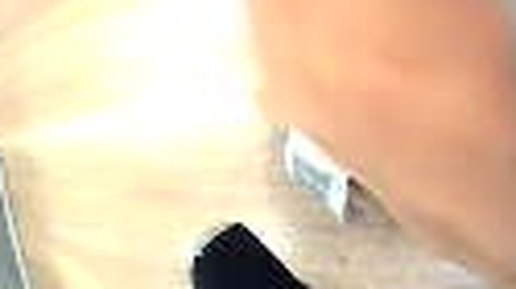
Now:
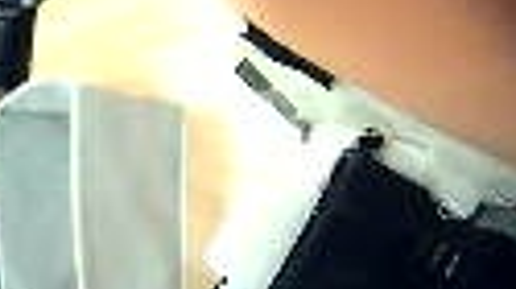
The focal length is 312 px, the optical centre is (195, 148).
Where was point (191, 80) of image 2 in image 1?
[1, 114]
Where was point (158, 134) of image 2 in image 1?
out of view
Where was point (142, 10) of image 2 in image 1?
out of view
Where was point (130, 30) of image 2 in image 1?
out of view
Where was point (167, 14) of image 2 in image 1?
out of view
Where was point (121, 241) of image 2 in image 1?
out of view
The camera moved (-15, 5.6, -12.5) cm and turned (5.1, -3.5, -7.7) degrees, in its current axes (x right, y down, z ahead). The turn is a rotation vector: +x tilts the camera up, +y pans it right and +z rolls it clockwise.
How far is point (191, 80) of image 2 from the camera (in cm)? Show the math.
Match in image 1: (1, 114)
Lens distortion: too large to triangulate
Depth by eye ≈ 39.0 cm
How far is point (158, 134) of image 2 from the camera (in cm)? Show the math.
Match in image 1: out of view, so can't triangulate
Depth by eye ≈ 35.8 cm
